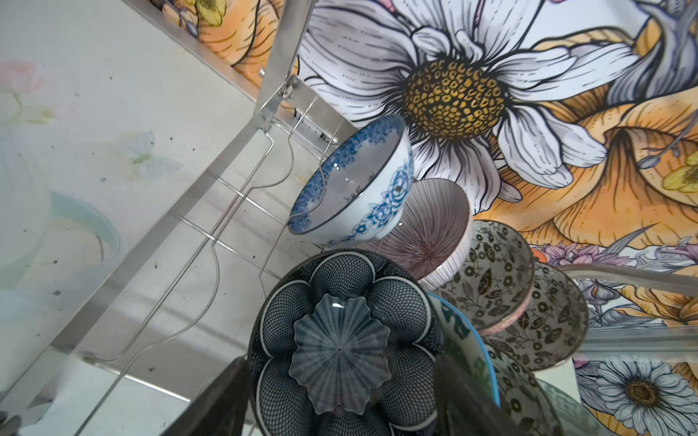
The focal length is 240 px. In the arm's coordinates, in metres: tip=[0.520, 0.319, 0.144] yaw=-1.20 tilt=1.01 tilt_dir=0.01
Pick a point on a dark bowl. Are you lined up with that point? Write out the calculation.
Dark bowl: pixel (340, 302)
Where the gripper would land if it went straight down: (283, 365)
Error right in the picture: about 0.035 m
Error up in the picture: about 0.037 m
Picture right, in the arm's axes = (cos(yaw), sin(yaw)) = (cos(-1.20), sin(-1.20)) = (0.362, -0.932)
Picture up, in the arm's axes = (-sin(yaw), cos(yaw)) = (0.932, 0.362)
Move = error right * picture right + error up * picture up = 0.035 * (0.362, -0.932) + 0.037 * (0.932, 0.362) = (0.047, -0.019) m
Target = tip + move = (0.520, 0.319) + (0.047, -0.019) = (0.567, 0.300) m
Distance to move = sqrt(0.047^2 + (-0.019)^2) = 0.051 m
Lined up (within 0.02 m)? 0.051 >= 0.02, so no
